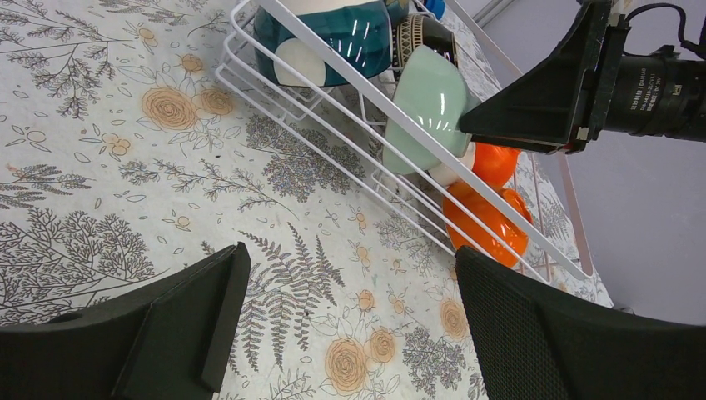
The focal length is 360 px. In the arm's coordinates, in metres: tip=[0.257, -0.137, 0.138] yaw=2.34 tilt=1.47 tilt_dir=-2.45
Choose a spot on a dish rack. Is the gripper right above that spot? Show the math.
Dish rack: at (295, 102)
Where the gripper would land: (233, 317)
Gap right in the picture: about 0.003 m
Gap up in the picture: about 0.167 m
Picture right, in the arm's axes = (cos(yaw), sin(yaw)) = (cos(2.34), sin(2.34)) = (-0.696, 0.718)
Picture up, in the arm's axes = (-sin(yaw), cos(yaw)) = (-0.718, -0.696)
Move = gap right * picture right + gap up * picture up = 0.003 * (-0.696, 0.718) + 0.167 * (-0.718, -0.696) = (-0.122, -0.114) m
Target = tip + move = (0.257, -0.137) + (-0.122, -0.114) = (0.135, -0.251) m
Length of the move = sqrt((-0.122)^2 + (-0.114)^2) = 0.167 m
Lined up (within 0.02 m)? 0.167 >= 0.02, so no
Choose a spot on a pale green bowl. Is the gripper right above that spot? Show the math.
Pale green bowl: at (430, 97)
Where the gripper would land: (233, 317)
Gap right in the picture: about 0.085 m
Gap up in the picture: about 0.161 m
Picture right, in the arm's axes = (cos(yaw), sin(yaw)) = (cos(2.34), sin(2.34)) = (-0.696, 0.718)
Picture up, in the arm's axes = (-sin(yaw), cos(yaw)) = (-0.718, -0.696)
Move = gap right * picture right + gap up * picture up = 0.085 * (-0.696, 0.718) + 0.161 * (-0.718, -0.696) = (-0.175, -0.051) m
Target = tip + move = (0.257, -0.137) + (-0.175, -0.051) = (0.082, -0.188) m
Length of the move = sqrt((-0.175)^2 + (-0.051)^2) = 0.182 m
Lined up (within 0.02 m)? 0.182 >= 0.02, so no
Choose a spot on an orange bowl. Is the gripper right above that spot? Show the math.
Orange bowl: at (496, 157)
Where the gripper would land: (233, 317)
Gap right in the picture: about 0.277 m
Gap up in the picture: about 0.233 m
Picture right, in the arm's axes = (cos(yaw), sin(yaw)) = (cos(2.34), sin(2.34)) = (-0.696, 0.718)
Picture up, in the arm's axes = (-sin(yaw), cos(yaw)) = (-0.718, -0.696)
Move = gap right * picture right + gap up * picture up = 0.277 * (-0.696, 0.718) + 0.233 * (-0.718, -0.696) = (-0.360, 0.037) m
Target = tip + move = (0.257, -0.137) + (-0.360, 0.037) = (-0.103, -0.100) m
Length of the move = sqrt((-0.360)^2 + 0.037^2) = 0.362 m
Lined up (within 0.02 m)? 0.362 >= 0.02, so no
